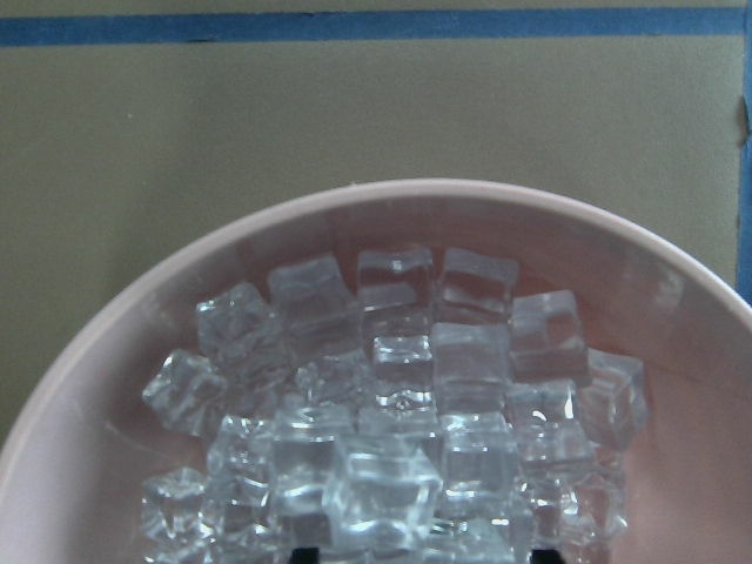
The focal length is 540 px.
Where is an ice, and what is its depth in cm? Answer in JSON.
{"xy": [476, 282], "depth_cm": 16.8}
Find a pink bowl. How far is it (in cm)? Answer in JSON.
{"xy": [85, 443], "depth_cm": 13.8}
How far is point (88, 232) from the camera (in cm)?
20.5
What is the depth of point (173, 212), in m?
0.20
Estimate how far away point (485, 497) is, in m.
0.16
